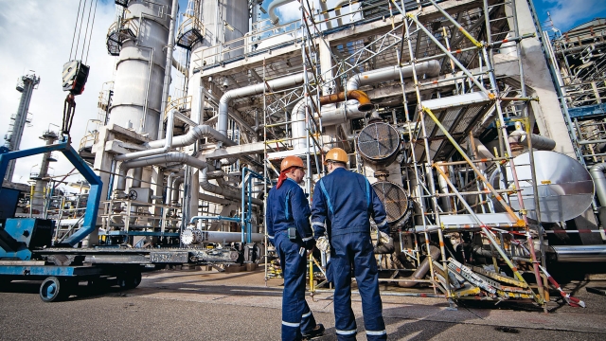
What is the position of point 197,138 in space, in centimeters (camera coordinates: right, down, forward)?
(-383, -115, 988)

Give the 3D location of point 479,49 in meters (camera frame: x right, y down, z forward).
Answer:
(3.10, -2.12, 4.79)

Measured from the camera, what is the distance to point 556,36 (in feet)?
50.8

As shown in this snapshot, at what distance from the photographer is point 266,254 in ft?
18.9

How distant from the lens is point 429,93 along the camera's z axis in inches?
328

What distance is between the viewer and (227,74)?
11.6 metres

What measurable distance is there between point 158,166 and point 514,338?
14.0 m

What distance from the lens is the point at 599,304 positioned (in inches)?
144

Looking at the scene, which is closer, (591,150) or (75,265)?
(75,265)

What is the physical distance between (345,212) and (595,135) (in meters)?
16.0

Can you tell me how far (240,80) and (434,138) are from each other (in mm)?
9693

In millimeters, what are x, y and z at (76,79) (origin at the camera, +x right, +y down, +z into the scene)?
(-4656, -1876, 5598)

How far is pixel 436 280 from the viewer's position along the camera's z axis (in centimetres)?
411

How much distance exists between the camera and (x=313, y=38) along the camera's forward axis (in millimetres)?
9086

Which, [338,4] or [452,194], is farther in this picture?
[338,4]

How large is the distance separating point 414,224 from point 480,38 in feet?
27.4

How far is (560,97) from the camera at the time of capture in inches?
318

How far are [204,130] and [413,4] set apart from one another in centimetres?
848

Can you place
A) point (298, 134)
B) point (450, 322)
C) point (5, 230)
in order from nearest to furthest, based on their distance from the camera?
point (450, 322)
point (5, 230)
point (298, 134)

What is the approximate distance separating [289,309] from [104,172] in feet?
35.6

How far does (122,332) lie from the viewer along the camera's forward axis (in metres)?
2.80

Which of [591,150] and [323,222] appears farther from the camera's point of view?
[591,150]

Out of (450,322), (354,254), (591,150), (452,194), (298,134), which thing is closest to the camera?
(354,254)
